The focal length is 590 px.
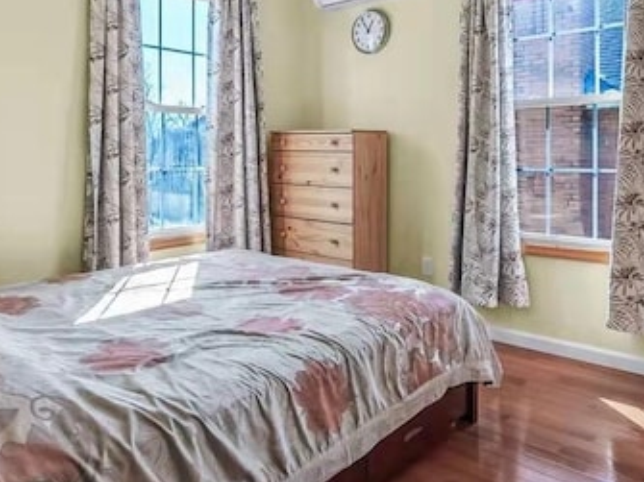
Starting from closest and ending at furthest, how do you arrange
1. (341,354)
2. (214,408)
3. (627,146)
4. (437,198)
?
(214,408) < (341,354) < (627,146) < (437,198)

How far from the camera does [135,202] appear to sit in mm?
3223

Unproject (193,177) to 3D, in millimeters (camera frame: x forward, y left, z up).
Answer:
(3785, 829, 419)

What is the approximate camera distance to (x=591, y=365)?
3.21 metres

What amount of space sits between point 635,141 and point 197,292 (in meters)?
2.18

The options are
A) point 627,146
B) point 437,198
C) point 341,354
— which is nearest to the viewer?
point 341,354

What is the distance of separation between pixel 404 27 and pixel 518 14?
749 mm

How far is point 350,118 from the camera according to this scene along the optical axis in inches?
163

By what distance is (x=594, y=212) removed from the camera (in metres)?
3.19

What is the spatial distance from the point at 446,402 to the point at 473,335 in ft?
0.93

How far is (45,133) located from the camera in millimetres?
2962

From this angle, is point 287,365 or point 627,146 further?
point 627,146

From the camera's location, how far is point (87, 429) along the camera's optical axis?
1.31 meters

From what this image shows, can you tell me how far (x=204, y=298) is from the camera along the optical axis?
2.32m

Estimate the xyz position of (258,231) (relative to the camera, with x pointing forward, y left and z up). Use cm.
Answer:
(390, 42, 8)

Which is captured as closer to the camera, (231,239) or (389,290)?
(389,290)

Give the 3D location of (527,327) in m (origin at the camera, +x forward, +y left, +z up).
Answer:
(3.49, -1.18, -0.48)

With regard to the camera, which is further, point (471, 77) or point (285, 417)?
point (471, 77)

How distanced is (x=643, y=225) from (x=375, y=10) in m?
2.14

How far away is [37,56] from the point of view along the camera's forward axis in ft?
9.45

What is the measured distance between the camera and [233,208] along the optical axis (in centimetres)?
380

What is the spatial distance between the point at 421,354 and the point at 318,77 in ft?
8.92

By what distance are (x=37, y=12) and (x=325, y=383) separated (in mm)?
2378
